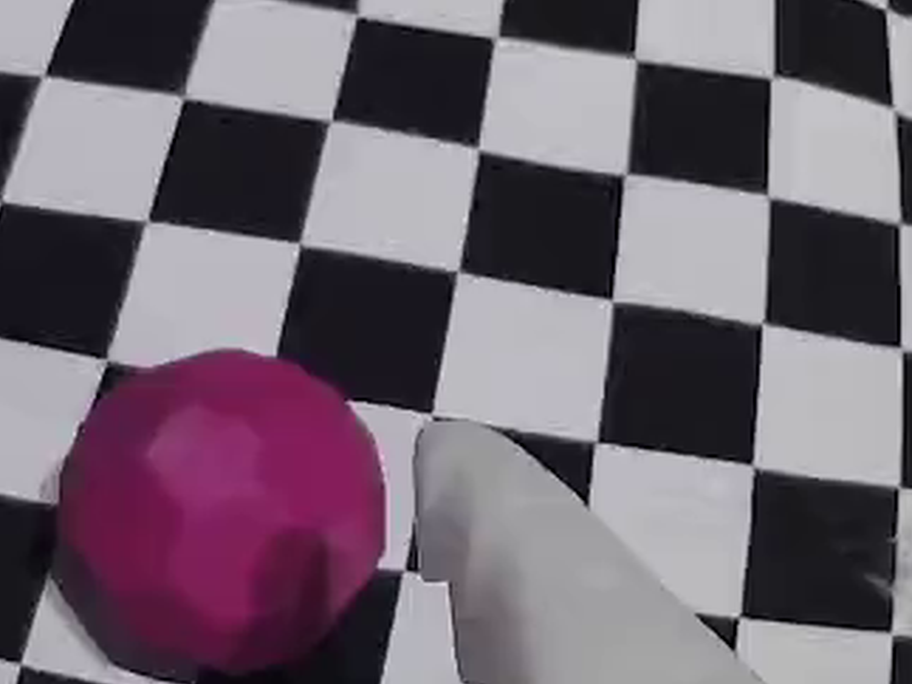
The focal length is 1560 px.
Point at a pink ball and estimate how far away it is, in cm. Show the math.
Position in the image: (221, 479)
Opposite edges: (138, 373), (317, 641)
Size in pixels = sqrt((317 - 138)**2 + (641 - 373)**2) = 322 px
Actual size ~ 3.3 cm
Depth = focal length * actual size / size in pixels = 1560 * 3.3 / 322 = 16.0 cm
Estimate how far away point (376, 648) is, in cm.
16.9
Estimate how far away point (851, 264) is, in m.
0.195
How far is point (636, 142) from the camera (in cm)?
20.7
